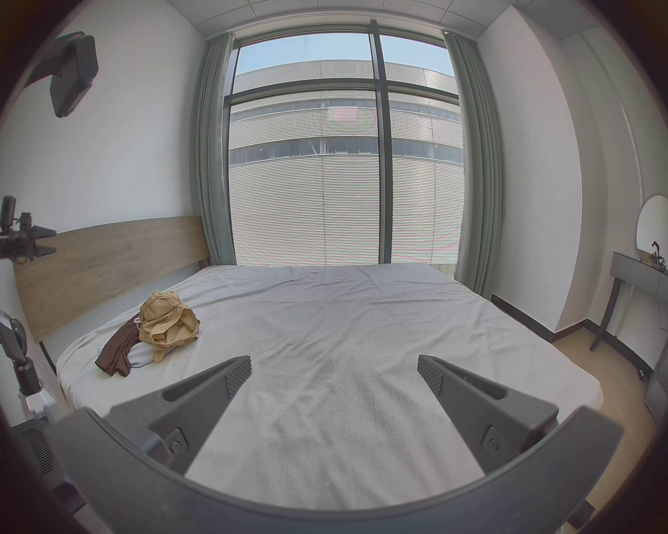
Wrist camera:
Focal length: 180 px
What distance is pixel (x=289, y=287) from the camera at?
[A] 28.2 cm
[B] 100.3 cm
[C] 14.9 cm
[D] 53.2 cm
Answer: [B]
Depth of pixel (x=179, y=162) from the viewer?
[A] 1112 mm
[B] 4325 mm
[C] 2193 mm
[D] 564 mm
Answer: [A]
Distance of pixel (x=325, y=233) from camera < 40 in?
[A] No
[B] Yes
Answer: [A]
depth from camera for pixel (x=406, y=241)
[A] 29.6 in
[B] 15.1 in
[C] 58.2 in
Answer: [C]
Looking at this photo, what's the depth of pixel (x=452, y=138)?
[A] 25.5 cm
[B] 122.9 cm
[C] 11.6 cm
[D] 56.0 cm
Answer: [B]
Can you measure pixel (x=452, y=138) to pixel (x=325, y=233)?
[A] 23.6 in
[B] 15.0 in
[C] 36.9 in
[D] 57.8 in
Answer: [D]
